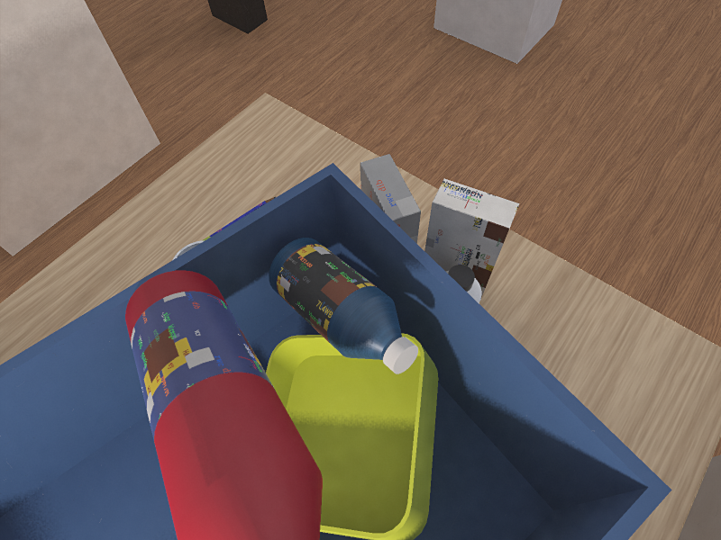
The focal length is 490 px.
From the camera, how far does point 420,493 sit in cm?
41.3

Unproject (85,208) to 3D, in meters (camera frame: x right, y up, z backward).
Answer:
(-0.944, 0.212, -1.677)

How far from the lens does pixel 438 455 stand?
56.6cm

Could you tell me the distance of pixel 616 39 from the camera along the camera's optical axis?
6.692 feet

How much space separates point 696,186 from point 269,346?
164.2 cm

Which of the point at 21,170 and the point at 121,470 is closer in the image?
the point at 121,470

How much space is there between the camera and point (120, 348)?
0.48 m

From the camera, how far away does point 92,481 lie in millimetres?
564

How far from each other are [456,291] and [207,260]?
236 millimetres

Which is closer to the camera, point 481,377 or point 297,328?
point 481,377

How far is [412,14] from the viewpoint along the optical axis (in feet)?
7.11

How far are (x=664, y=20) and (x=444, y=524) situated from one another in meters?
2.39

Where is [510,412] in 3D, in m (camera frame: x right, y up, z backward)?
(0.146, -0.139, -0.475)

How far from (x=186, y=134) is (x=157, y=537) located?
1.59 m

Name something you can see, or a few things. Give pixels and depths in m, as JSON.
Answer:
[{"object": "box", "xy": [468, 229], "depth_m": 0.551}, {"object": "bottle", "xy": [341, 304], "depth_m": 0.434}, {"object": "bin", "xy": [362, 434], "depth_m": 0.487}]

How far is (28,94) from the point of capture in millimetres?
1358

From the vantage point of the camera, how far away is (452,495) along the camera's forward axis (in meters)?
0.55

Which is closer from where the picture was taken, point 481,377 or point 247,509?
point 247,509
